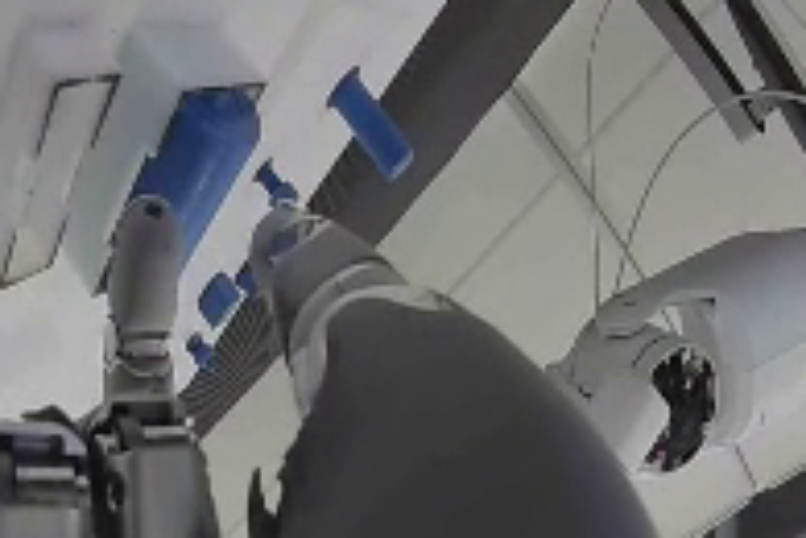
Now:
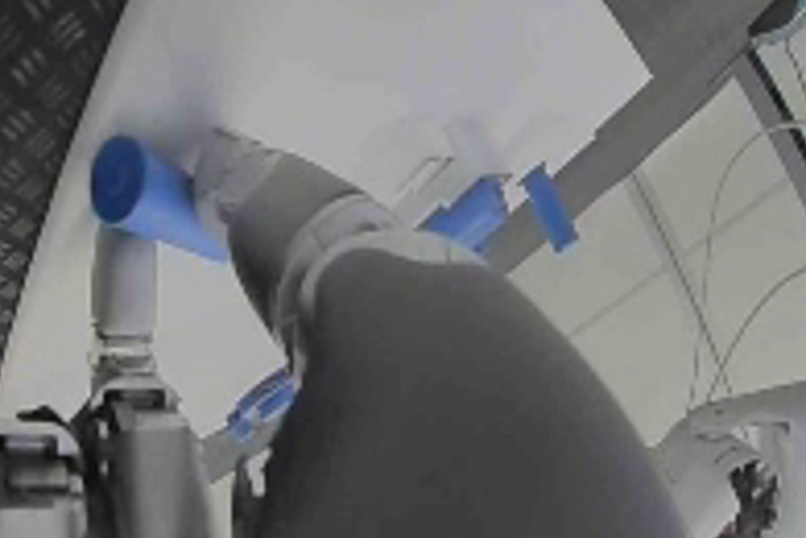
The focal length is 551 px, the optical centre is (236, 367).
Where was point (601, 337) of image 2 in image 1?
[504, 257]
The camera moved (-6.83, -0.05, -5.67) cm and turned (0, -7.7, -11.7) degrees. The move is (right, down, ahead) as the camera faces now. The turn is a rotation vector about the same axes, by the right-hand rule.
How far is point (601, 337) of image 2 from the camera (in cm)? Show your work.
Match in image 1: (504, 257)
Lens distortion: too large to triangulate
Depth ≈ 131.4 cm
